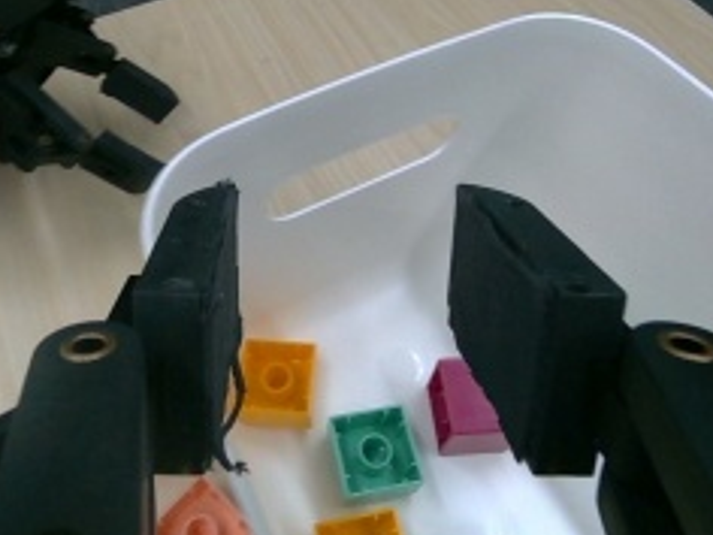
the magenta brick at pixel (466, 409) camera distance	26.5 centimetres
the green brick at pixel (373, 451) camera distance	27.0 centimetres
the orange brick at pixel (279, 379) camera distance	28.4 centimetres
